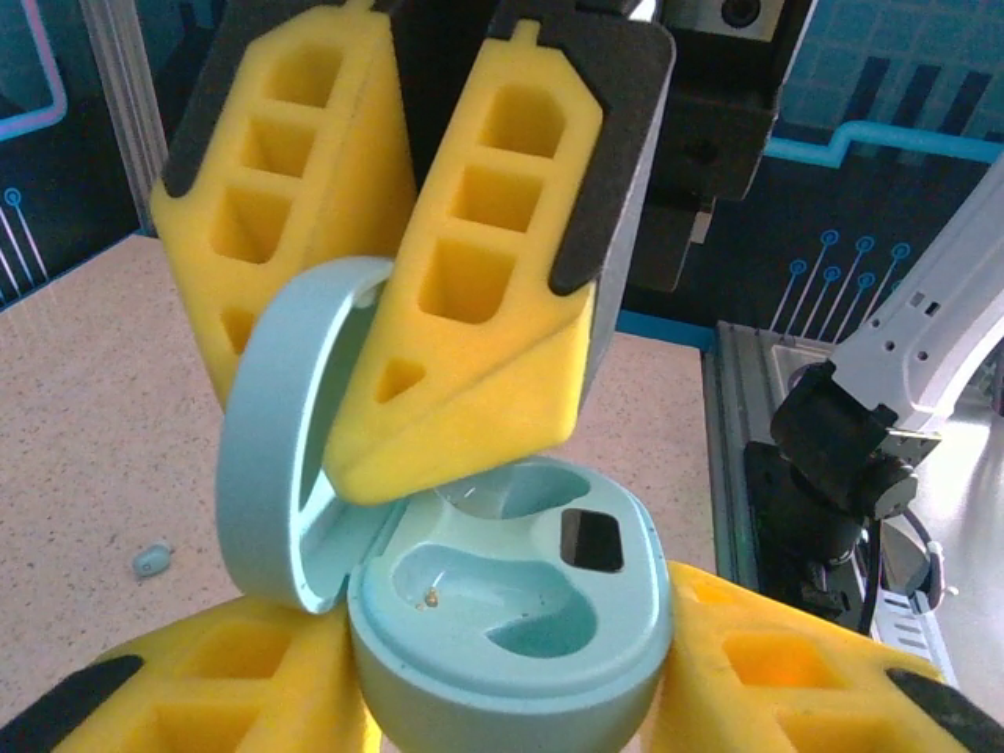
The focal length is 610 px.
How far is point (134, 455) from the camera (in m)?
0.48
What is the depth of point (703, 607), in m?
0.07
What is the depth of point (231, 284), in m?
0.08
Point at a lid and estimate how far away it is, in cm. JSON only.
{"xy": [275, 447], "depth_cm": 5.6}
